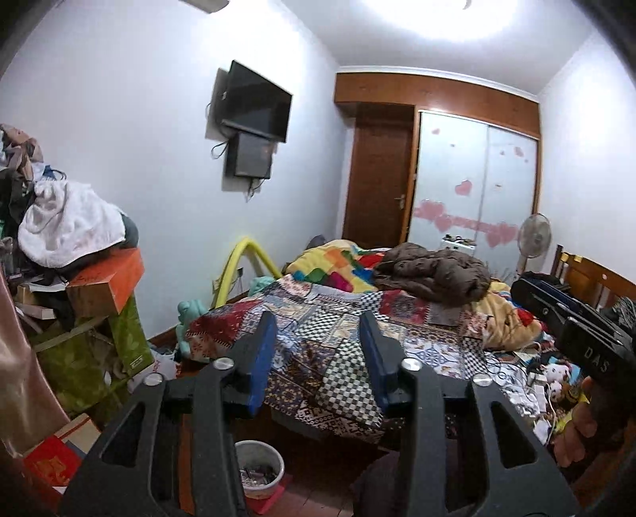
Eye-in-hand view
**Question:** If I'm looking through this camera, how far away is the point at (365, 451)?
A: 24 cm
B: 73 cm
C: 42 cm
D: 14 cm
**Answer:** B

**Question:** I want to know how far the point at (218, 65) is from the camera.
A: 289 cm
B: 104 cm
C: 173 cm
**Answer:** B

**Question:** How far away does the point at (251, 142) sit from the point where this was shot?
A: 71 cm
B: 293 cm
C: 144 cm
**Answer:** C

**Question:** Tell me how much more distant the point at (121, 197) is than the point at (202, 393).
A: 75 cm
B: 147 cm
**Answer:** A

**Question:** What's the camera depth reading for the point at (313, 195)?
A: 415 cm
B: 264 cm
C: 651 cm
**Answer:** B

**Question:** What's the distance from my viewpoint to the point at (425, 251)?
A: 14 cm
B: 61 cm
C: 127 cm
D: 30 cm
**Answer:** C

**Question:** How much distance lies between the point at (313, 195) and the point at (202, 393), point to point?
A: 562 cm
B: 268 cm
**Answer:** B

